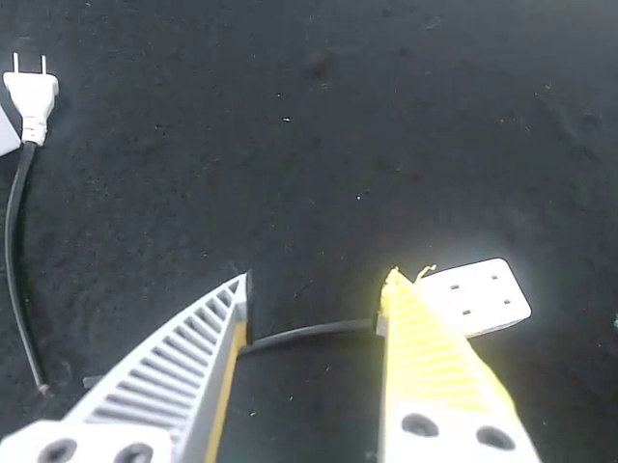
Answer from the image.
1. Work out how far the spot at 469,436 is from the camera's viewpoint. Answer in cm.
7.3
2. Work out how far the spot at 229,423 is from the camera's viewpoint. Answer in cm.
17.0
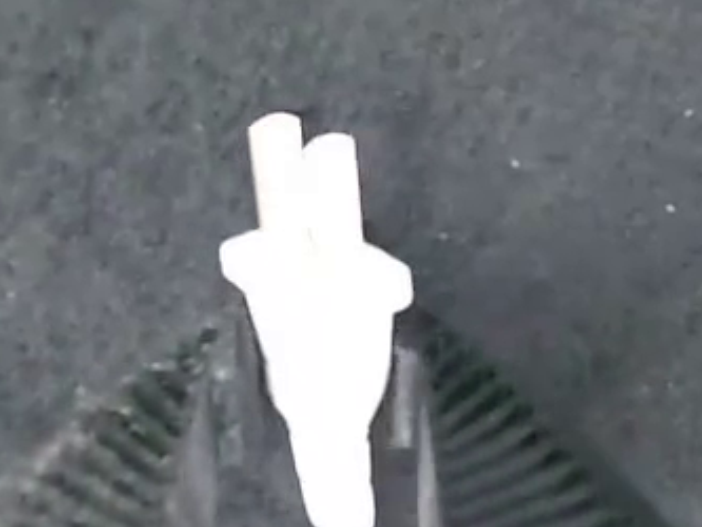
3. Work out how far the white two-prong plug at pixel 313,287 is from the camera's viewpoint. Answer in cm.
11.2
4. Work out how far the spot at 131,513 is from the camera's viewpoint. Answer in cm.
9.3
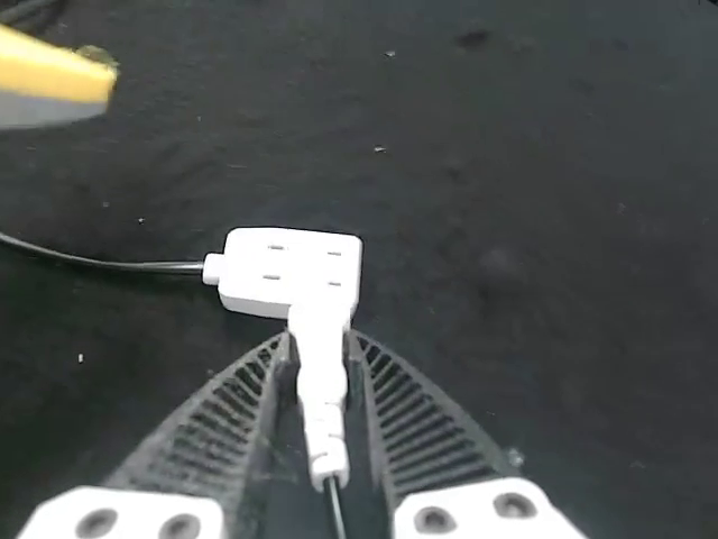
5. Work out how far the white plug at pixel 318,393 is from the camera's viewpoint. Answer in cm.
11.3
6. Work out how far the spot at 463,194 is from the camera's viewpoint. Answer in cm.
22.2
